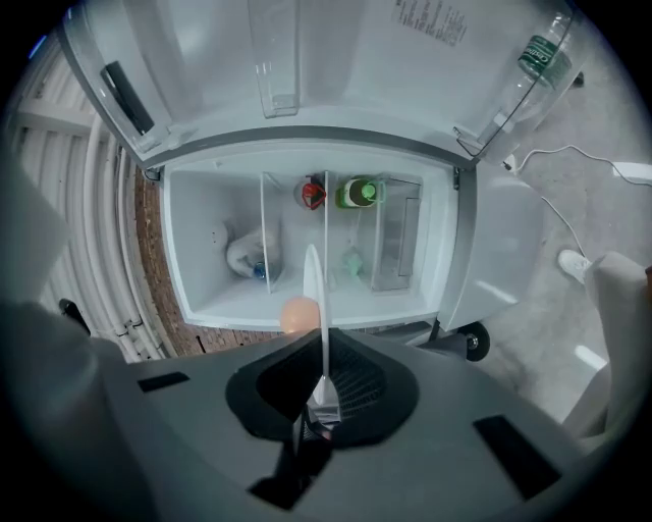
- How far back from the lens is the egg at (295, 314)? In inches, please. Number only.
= 5
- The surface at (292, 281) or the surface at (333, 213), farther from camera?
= surface at (333, 213)
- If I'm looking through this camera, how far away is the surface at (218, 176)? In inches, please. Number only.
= 15
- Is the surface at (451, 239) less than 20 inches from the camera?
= Yes
